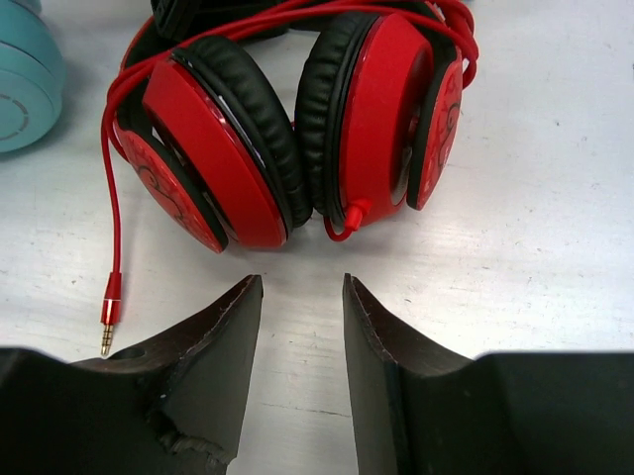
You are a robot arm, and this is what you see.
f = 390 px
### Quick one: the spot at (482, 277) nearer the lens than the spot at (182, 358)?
No

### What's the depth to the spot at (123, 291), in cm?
Approximately 19.1 cm

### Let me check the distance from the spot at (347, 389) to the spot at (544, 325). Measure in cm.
Approximately 9.5 cm

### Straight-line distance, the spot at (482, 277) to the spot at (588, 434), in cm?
Approximately 16.6 cm

